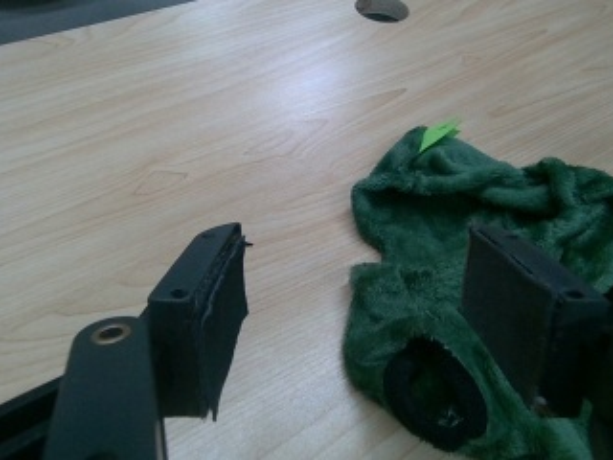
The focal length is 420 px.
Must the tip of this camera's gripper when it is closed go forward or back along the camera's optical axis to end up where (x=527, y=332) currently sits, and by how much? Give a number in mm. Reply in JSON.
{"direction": "back", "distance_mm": 37}

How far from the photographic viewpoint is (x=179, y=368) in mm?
72

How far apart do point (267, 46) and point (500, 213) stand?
0.217 meters

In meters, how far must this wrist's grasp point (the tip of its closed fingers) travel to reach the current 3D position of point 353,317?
0.084

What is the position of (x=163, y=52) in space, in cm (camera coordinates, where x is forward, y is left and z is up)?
(31.4, 10.8, 13.4)

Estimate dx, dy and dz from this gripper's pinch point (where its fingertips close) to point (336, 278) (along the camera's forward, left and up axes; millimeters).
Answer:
(96, -4, -17)

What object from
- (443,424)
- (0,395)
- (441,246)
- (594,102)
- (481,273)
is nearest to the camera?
(481,273)

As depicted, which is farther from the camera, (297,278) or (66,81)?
(66,81)

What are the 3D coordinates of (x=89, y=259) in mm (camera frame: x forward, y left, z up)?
(208, 108, -15)

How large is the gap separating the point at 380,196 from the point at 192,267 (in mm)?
164

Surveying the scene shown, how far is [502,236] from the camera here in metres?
0.089

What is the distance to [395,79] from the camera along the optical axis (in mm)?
312

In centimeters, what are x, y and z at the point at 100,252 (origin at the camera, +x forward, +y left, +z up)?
(21.1, 10.4, -1.1)

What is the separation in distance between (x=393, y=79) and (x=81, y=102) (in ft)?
0.721

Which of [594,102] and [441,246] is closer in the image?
[441,246]

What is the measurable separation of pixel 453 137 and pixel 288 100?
114mm

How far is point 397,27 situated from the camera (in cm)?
35.6

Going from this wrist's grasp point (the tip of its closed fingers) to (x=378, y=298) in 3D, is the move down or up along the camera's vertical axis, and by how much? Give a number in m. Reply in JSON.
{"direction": "down", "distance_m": 0.023}

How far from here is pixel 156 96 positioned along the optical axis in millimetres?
283

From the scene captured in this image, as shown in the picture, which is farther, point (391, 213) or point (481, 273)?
point (391, 213)

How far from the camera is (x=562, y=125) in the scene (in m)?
0.292

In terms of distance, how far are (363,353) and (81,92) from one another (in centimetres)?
25.1

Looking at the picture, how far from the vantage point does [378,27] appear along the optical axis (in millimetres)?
354

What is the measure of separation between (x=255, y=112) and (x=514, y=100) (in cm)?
19.1

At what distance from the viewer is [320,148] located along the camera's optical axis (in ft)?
0.866

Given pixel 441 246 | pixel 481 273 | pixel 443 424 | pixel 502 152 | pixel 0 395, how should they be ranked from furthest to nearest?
pixel 502 152 > pixel 441 246 > pixel 0 395 > pixel 443 424 > pixel 481 273

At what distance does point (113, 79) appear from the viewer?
292mm
